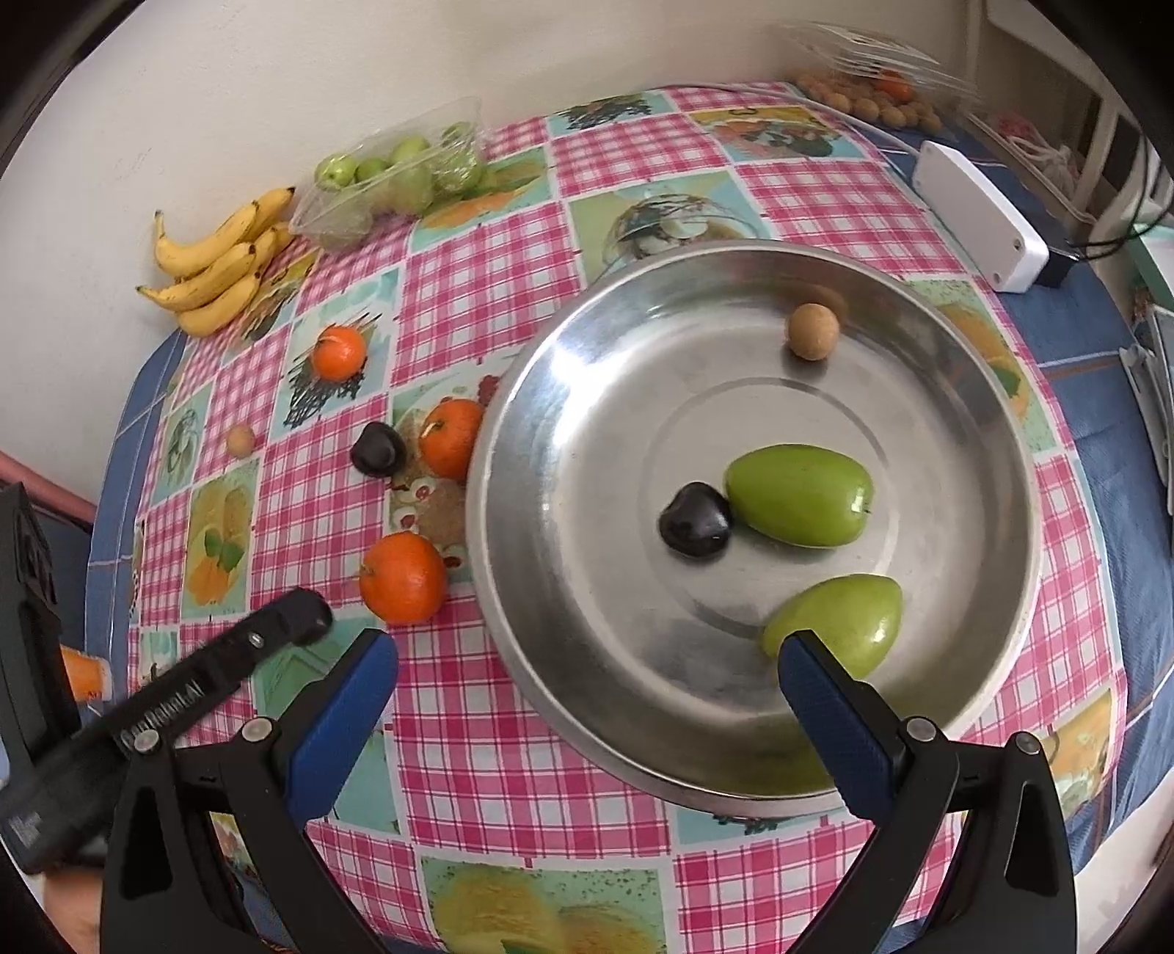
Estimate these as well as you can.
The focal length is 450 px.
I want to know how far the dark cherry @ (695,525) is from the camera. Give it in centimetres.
about 15.7 cm
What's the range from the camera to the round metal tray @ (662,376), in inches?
about 7.9 in
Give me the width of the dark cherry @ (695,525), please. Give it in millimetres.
about 26 mm
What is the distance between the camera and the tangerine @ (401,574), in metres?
about 0.168 m
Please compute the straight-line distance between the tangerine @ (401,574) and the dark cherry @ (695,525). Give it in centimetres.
about 11.5 cm
